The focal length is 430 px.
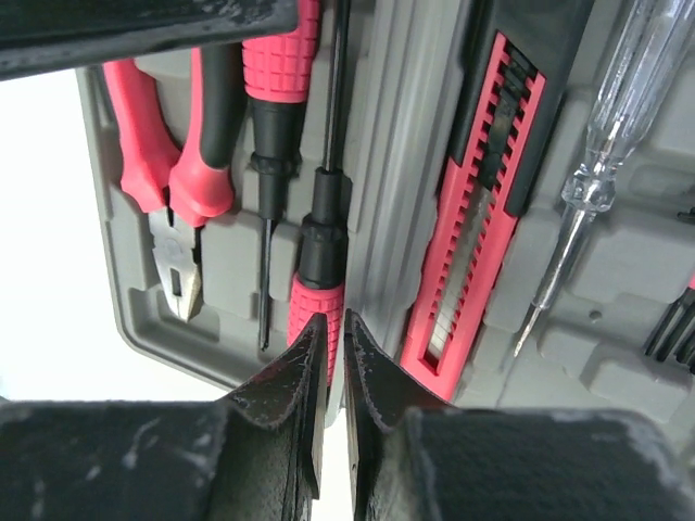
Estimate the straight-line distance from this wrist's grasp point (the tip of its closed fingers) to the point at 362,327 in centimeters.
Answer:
2.4

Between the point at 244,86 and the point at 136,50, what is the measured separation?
70 millimetres

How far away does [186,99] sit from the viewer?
15.5cm

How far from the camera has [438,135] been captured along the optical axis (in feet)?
0.396

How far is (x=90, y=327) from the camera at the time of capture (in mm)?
260

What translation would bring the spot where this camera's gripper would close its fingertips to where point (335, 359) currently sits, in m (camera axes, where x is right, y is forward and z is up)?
(-0.001, 0.016, -0.017)

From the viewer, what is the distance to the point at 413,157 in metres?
0.123

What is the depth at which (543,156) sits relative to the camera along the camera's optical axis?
0.383ft

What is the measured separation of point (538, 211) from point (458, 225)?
2.4cm

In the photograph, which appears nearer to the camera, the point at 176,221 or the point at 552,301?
the point at 552,301

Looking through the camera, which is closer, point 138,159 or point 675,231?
point 675,231

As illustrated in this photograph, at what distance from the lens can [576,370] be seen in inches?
5.36

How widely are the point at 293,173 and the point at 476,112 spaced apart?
0.206 feet

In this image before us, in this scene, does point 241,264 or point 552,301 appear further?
point 241,264

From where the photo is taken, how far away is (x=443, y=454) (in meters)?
0.032

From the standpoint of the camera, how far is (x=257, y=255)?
164 mm

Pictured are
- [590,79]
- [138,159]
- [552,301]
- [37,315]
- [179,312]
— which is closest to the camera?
[590,79]

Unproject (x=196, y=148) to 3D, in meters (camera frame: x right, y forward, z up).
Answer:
(-0.053, 0.149, 0.041)

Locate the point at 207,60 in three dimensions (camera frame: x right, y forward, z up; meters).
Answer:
(-0.044, 0.133, 0.064)

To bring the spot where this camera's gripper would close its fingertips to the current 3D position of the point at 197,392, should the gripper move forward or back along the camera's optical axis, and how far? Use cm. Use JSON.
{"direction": "forward", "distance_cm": 9.7}

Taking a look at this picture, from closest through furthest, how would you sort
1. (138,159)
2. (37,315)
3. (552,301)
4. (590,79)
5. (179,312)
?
(590,79)
(552,301)
(138,159)
(179,312)
(37,315)

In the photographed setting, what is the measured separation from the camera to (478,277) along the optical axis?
13.5cm

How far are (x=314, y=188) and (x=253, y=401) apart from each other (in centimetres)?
8.4

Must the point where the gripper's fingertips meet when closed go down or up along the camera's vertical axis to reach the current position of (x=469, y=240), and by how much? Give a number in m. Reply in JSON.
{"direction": "up", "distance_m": 0.028}

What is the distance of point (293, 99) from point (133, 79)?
65mm

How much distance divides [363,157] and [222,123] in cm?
5.2

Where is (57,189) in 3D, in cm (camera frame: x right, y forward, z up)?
(-15.1, 21.9, 3.9)
